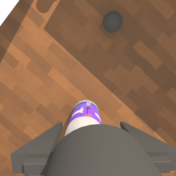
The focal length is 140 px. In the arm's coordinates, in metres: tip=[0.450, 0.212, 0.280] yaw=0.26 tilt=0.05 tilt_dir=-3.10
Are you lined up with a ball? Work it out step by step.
Ball: pixel (112, 21)
Where the gripper would land: (89, 92)
Error right in the picture ≈ 0.042 m
Error up in the picture ≈ 0.151 m
Picture right, in the arm's axes = (cos(yaw), sin(yaw)) = (cos(0.26), sin(0.26)) = (0.966, 0.257)
Picture up, in the arm's axes = (-sin(yaw), cos(yaw)) = (-0.257, 0.966)
Move = error right × picture right + error up × picture up = 0.042 × (0.966, 0.257) + 0.151 × (-0.257, 0.966) = (0.002, 0.157) m
Goal = tip + move = (0.450, 0.212) + (0.002, 0.157) = (0.452, 0.369) m
Distance to move = √(0.002² + 0.157²) = 0.157 m
Lined up (within 0.02 m)? 0.157 ≥ 0.02, so no
